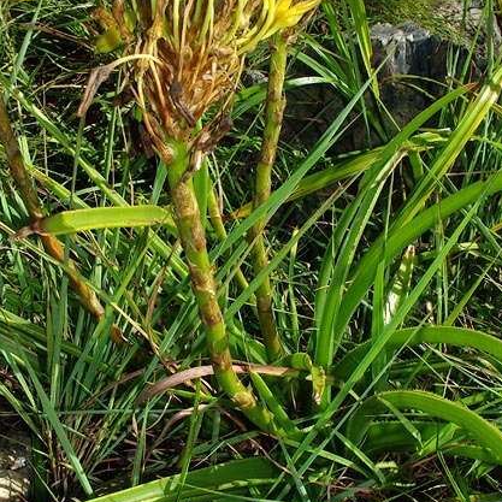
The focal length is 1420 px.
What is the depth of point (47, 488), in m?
1.078
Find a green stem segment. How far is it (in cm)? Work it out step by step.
Location: (264, 195)
Edges: (269, 356), (278, 34)
Size in the image = sqrt((278 - 269)^2 + (356 - 34)^2) = 322 px
Actual size ≈ 22.5 cm
Distance from the camera = focal length * actual size / size in the image = 1420 * 22.5 / 322 = 99.2 cm
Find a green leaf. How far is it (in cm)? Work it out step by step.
Location: (105, 219)
Edges: (35, 224), (172, 214)
Size in the image = sqrt((172 - 35)^2 + (224 - 214)^2) = 137 px
Actual size ≈ 8.3 cm
Distance from the camera = focal length * actual size / size in the image = 1420 * 8.3 / 137 = 86.0 cm
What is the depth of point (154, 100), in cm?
74.5
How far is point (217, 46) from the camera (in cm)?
74.1
